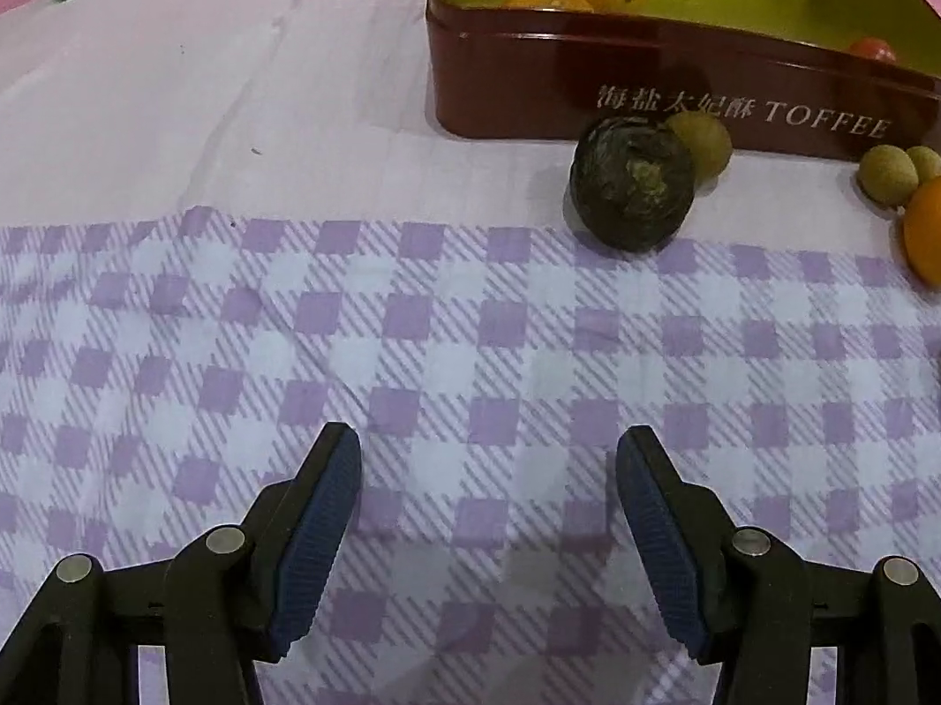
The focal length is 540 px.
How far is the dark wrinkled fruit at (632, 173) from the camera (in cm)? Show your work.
Physical span: about 3.9 cm
Endpoints: (632, 117), (632, 251)
Span in pixels = 251 - 117 = 134 px
Distance from the camera = focal length * physical span / span in pixels = 540 * 3.9 / 134 = 15.7 cm
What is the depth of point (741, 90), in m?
0.16
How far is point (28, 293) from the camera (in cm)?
15.0
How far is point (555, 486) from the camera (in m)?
0.13
